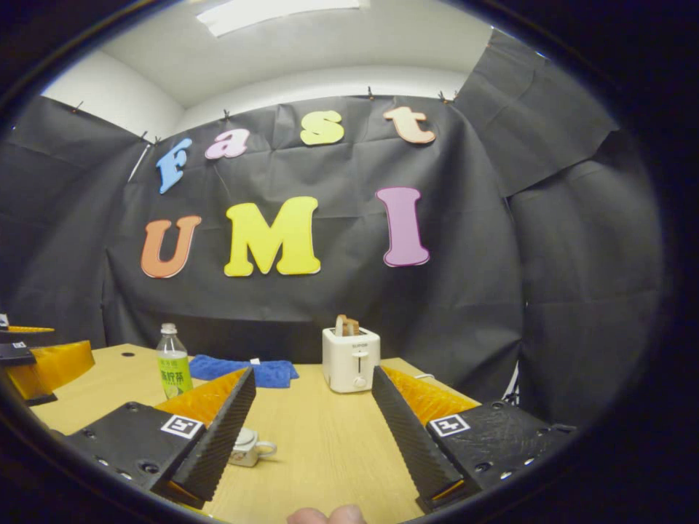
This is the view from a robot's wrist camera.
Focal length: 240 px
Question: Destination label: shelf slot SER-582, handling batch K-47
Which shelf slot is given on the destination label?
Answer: SER-582

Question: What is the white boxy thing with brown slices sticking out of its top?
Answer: It is a toaster.

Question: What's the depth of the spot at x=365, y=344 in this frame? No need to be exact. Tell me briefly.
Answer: The spot at x=365, y=344 sits 51cm from the camera.

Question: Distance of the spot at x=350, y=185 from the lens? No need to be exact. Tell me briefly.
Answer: The spot at x=350, y=185 sits 87cm from the camera.

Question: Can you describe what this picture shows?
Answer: A fisheye view shows gripper jaws over a wooden table with several household items, in front of a black backdrop with colourful letters.

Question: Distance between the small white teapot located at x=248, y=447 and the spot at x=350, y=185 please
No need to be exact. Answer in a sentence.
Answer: Going straight from the small white teapot located at x=248, y=447 to the spot at x=350, y=185 covers 91cm.

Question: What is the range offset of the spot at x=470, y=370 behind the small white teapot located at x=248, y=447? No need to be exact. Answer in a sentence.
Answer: Seen from the camera, the spot at x=470, y=370 lies further off than the small white teapot located at x=248, y=447 by about 51cm.

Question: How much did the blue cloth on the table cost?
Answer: The photo can't tell that.

